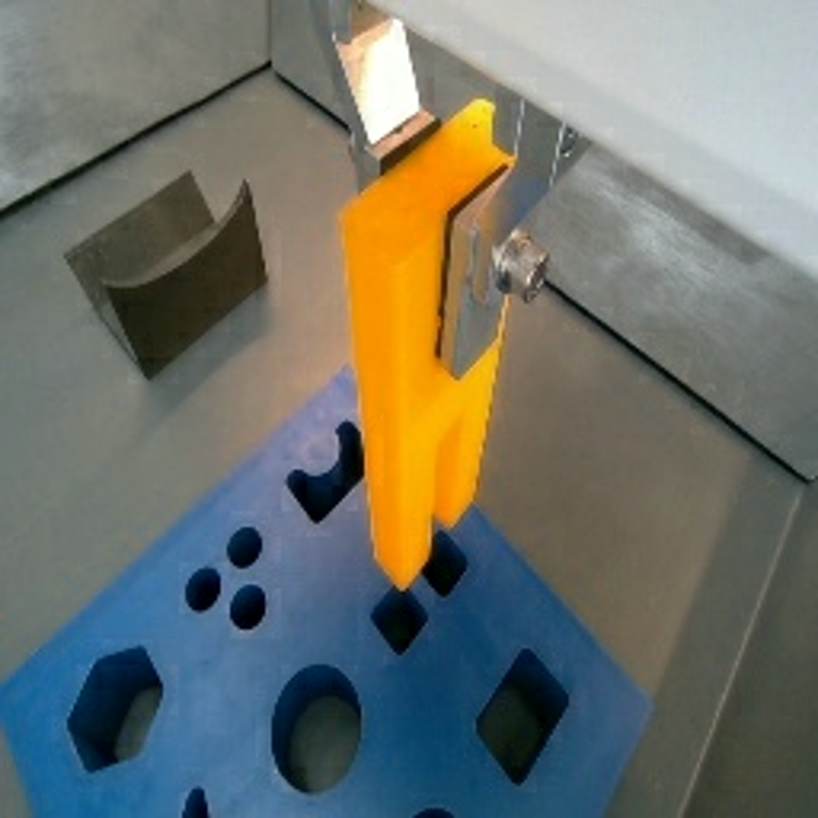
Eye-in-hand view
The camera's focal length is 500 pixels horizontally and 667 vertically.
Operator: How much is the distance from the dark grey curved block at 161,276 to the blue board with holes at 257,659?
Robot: 223 millimetres.
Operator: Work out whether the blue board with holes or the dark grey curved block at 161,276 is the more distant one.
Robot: The dark grey curved block.
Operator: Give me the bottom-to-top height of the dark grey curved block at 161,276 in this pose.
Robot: 68 millimetres.
